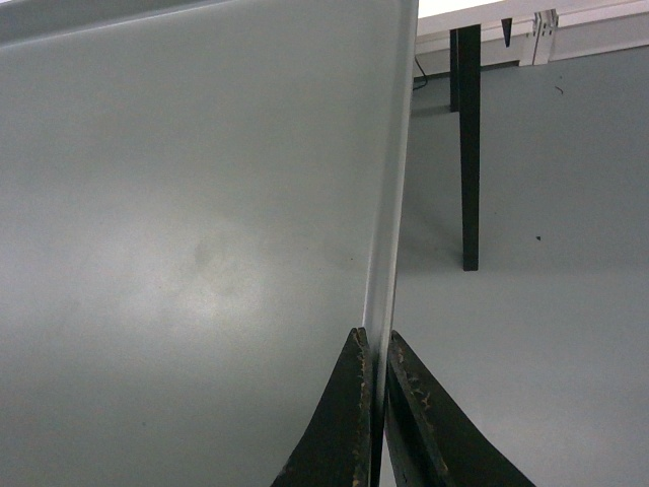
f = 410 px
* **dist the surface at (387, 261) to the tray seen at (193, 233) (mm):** 66
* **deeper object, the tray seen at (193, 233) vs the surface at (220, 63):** surface at (220, 63)
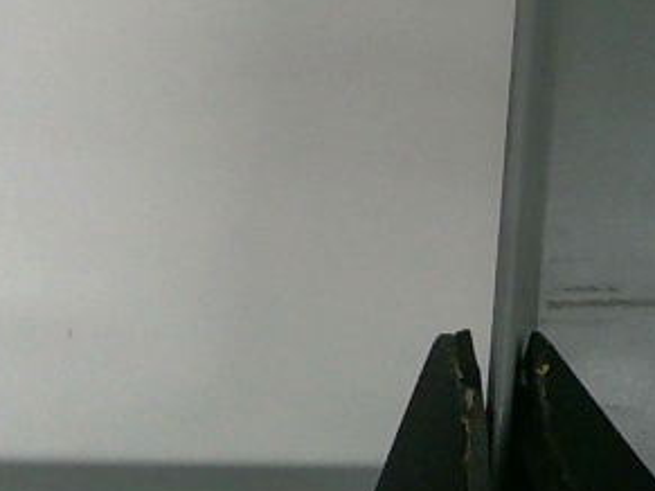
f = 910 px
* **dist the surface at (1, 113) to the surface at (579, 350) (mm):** 179
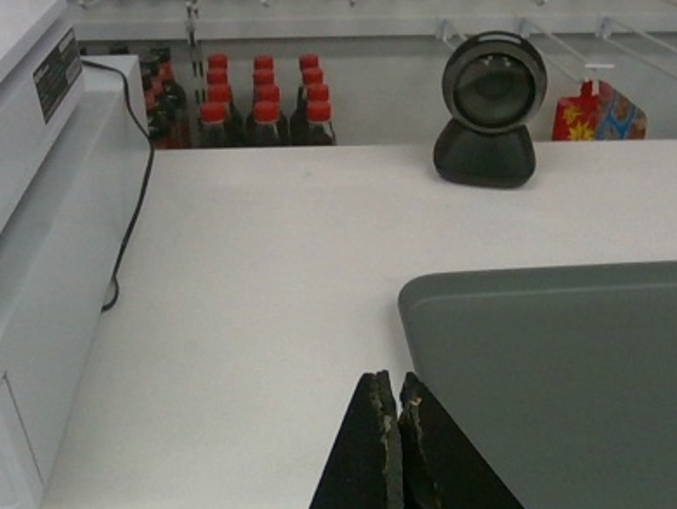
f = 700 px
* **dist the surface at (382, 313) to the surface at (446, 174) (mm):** 211
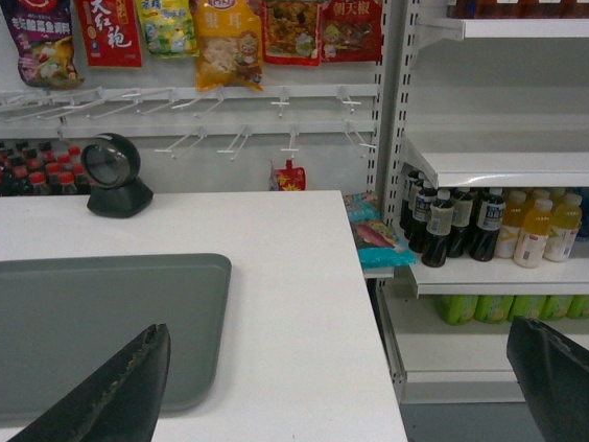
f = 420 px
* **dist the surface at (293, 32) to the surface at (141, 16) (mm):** 361
